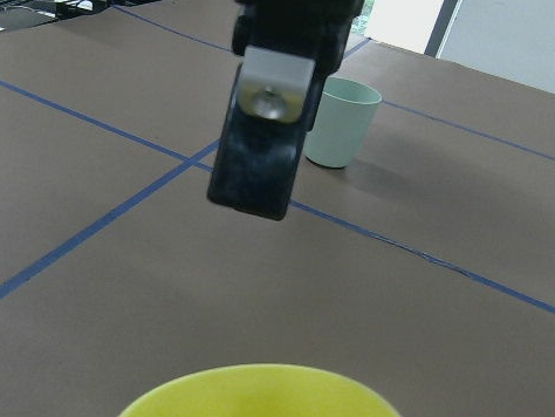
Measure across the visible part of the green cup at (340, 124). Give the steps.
Real size ≈ 10.7 cm
Edge pixels: (326, 167), (356, 82)
Size in the image = sqrt((356 - 326)^2 + (167 - 82)^2) = 90 px
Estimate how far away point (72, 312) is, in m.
0.369
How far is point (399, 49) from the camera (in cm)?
114.5
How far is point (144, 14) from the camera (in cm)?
100.8
